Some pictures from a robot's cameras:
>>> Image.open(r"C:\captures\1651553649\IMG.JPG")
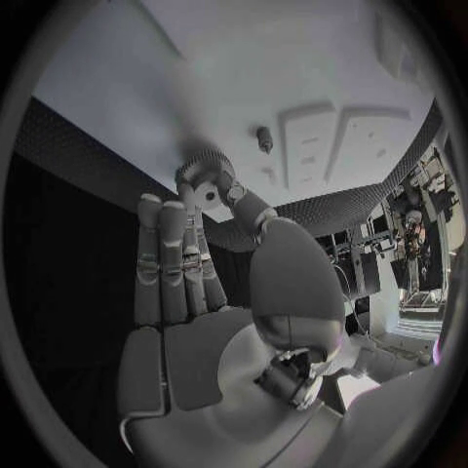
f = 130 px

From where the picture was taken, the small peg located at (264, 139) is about ten centimetres away.
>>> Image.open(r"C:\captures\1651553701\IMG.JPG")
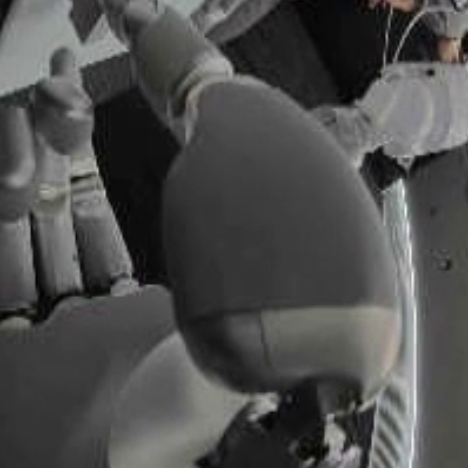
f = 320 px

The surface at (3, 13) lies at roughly nine centimetres from the camera.
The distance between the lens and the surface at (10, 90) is fifteen centimetres.
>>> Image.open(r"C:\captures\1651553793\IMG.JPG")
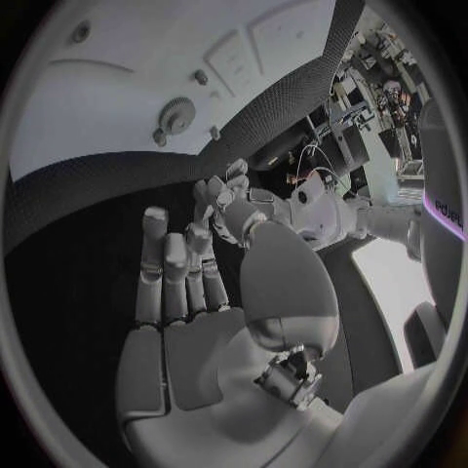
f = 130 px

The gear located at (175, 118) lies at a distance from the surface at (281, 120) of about forty-seven centimetres.
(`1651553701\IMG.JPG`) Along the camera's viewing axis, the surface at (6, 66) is twelve centimetres out.
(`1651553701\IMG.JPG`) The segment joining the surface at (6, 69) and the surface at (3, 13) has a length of four centimetres.
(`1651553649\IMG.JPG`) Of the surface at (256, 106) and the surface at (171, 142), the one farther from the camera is the surface at (171, 142).
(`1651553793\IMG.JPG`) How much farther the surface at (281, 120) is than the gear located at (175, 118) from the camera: twenty-eight centimetres.
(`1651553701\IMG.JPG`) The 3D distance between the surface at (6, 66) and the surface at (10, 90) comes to three centimetres.
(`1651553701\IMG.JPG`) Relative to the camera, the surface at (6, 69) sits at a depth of twelve centimetres.
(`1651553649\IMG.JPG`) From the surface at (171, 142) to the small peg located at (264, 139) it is nine centimetres.
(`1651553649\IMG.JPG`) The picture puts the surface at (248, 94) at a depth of eight centimetres.
